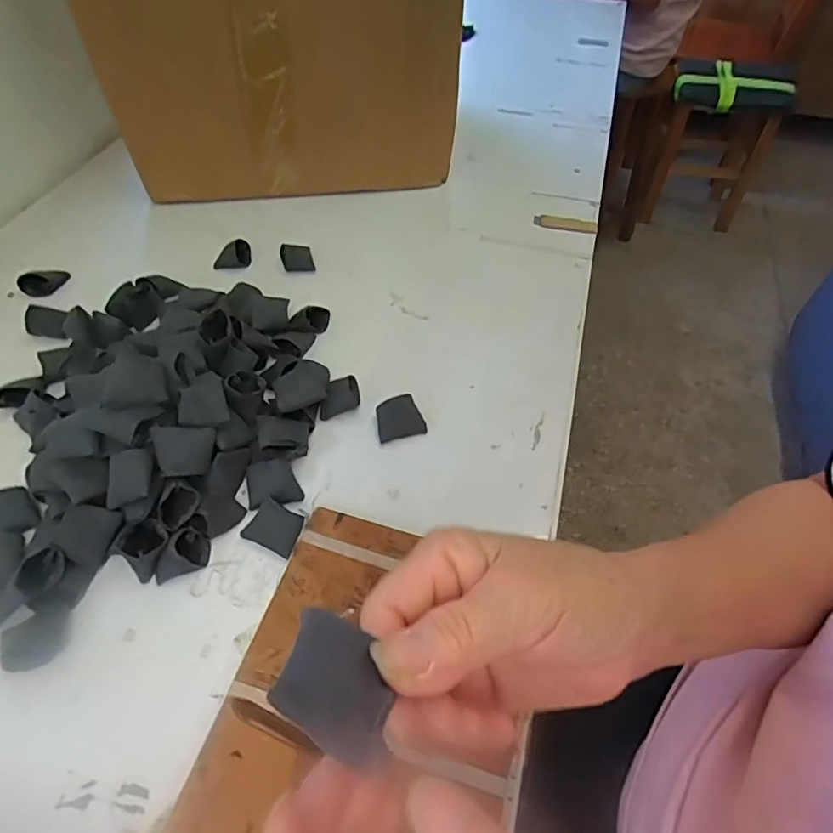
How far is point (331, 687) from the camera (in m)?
0.145
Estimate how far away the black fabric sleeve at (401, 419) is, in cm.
47.1
